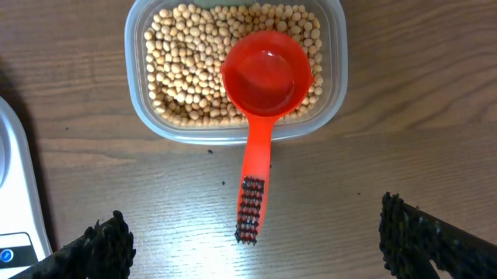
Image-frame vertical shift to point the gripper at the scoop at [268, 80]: Up.
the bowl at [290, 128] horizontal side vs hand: Right.
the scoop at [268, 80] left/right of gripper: Right.
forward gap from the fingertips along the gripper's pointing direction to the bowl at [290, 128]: 111 mm.
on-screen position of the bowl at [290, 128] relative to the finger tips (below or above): Above.
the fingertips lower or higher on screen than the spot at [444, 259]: Higher.
